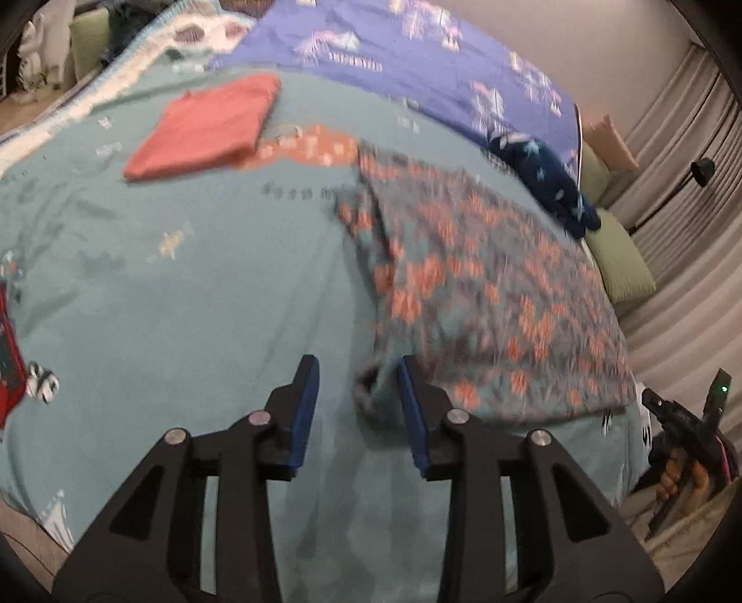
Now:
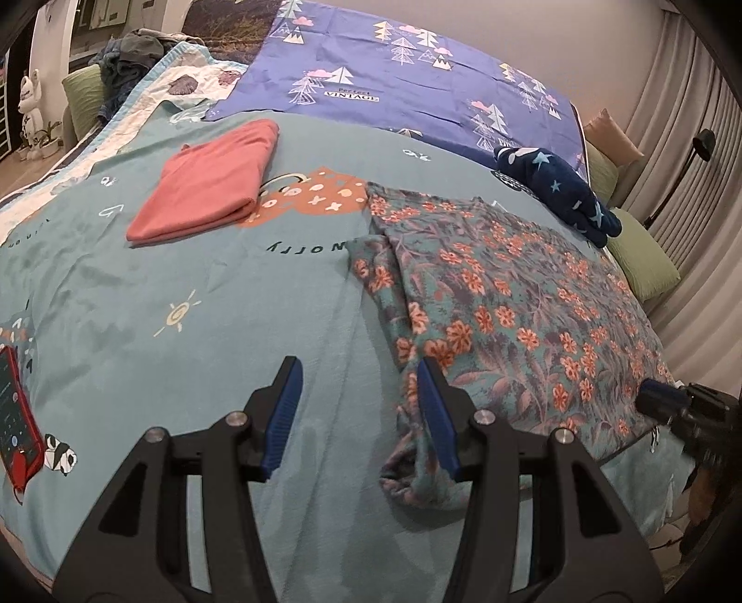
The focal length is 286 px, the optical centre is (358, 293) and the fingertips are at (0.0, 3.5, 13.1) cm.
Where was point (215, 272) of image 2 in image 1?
[209, 209]
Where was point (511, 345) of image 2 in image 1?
[479, 293]
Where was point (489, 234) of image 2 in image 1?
[467, 201]
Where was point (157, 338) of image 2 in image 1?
[148, 267]
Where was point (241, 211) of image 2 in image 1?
[238, 155]
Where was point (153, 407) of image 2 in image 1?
[141, 330]
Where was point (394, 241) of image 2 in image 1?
[379, 192]
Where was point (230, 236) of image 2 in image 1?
[226, 177]
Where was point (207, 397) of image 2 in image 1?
[194, 320]
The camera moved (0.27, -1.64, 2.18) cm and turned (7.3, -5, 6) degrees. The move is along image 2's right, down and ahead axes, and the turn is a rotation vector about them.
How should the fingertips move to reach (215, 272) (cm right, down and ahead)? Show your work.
Match in image 1: (209, 209)
Lens distortion: too large to triangulate
Depth by eye ≈ 22.8 cm
Right of the camera ≈ -12.6 cm
Down from the camera ≈ -1.8 cm
Offset = (right, down, depth) - fingertips = (-12.6, -1.8, 22.8) - (0.0, 3.5, 13.1) = (-12.6, -5.3, 9.7) cm
Between the fingers? no
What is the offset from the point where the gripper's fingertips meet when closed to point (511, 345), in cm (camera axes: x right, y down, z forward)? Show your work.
Match in image 1: (479, 293)
Lens distortion: too large to triangulate
Depth by eye ≈ 15.5 cm
Right of the camera ≈ 9.3 cm
Down from the camera ≈ 3.2 cm
Offset = (right, down, depth) - fingertips = (9.3, 3.2, 15.5) - (0.0, 3.5, 13.1) = (9.3, -0.3, 2.4) cm
Between the fingers? no
